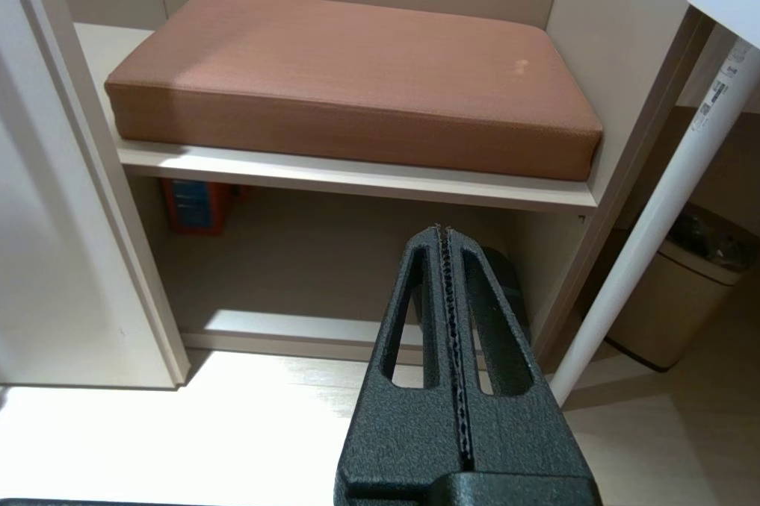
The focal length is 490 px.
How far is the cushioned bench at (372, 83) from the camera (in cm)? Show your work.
True size: about 65.4 cm
Edge pixels: (123, 60), (588, 104)
Size in the image = sqrt((588 - 123)^2 + (104 - 60)^2) = 467 px
Depth = focal length * true size / size in the image = 490 * 65.4 / 467 = 68.6 cm
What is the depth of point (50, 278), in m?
0.679
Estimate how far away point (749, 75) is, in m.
0.459
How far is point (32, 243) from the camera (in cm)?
63.4
